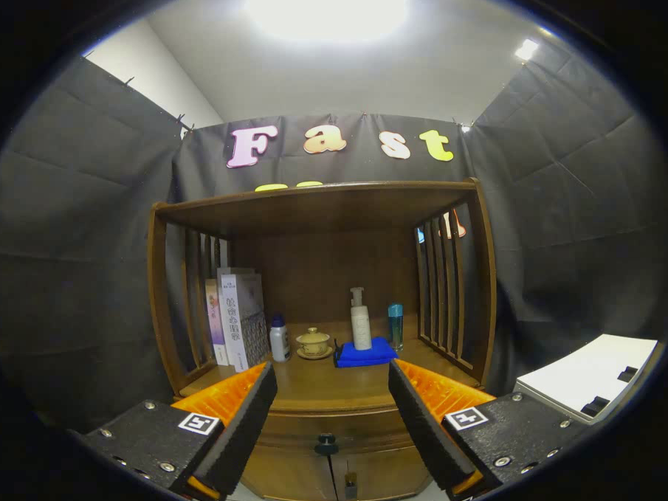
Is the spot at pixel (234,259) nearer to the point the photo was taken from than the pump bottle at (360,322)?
Nope
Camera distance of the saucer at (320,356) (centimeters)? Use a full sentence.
The distance between the lens and the saucer at (320,356) is 50.8 cm.
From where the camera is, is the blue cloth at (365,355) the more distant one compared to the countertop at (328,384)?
Yep
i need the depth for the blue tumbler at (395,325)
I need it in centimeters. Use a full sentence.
The camera sees the blue tumbler at (395,325) at a depth of 54.2 cm.
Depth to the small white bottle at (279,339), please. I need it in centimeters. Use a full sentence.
Relative to the camera, the small white bottle at (279,339) sits at a depth of 49.8 cm.
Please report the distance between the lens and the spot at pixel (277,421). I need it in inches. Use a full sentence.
Looking through the camera, the spot at pixel (277,421) is about 10.6 in away.
